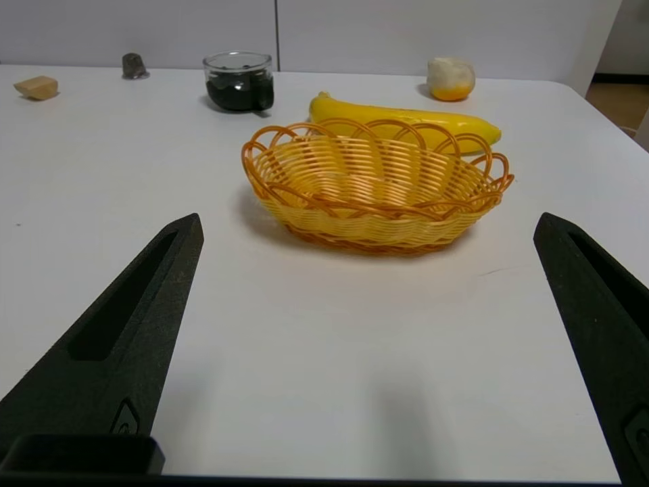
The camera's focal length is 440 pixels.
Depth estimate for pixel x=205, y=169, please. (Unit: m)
0.404

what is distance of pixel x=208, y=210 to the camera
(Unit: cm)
35.1

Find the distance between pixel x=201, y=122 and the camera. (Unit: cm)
48.2

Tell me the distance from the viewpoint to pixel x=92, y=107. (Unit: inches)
20.3

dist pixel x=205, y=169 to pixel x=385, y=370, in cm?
26.1

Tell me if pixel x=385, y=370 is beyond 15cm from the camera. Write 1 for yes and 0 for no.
1

